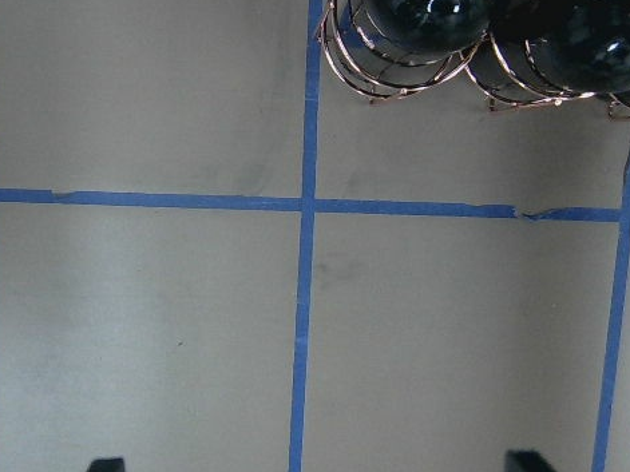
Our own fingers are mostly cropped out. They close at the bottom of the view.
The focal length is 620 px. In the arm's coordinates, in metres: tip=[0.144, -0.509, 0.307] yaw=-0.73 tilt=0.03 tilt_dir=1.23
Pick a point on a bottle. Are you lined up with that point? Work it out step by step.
Bottle: at (599, 28)
Spot straight below the gripper: (286, 289)
Offset right in the picture ≈ 0.140 m
Offset up in the picture ≈ 0.144 m
Picture right, in the arm's axes = (cos(yaw), sin(yaw)) = (cos(-0.73), sin(-0.73)) = (0.745, -0.667)
Picture up, in the arm's axes = (-sin(yaw), cos(yaw)) = (0.667, 0.745)
Move = offset right * picture right + offset up * picture up = 0.140 * (0.745, -0.667) + 0.144 * (0.667, 0.745) = (0.200, 0.014) m
Goal = tip + move = (0.144, -0.509) + (0.200, 0.014) = (0.344, -0.495) m
Distance to move = sqrt(0.200^2 + 0.014^2) = 0.200 m
Lined up (within 0.02 m)? 0.200 >= 0.02, so no
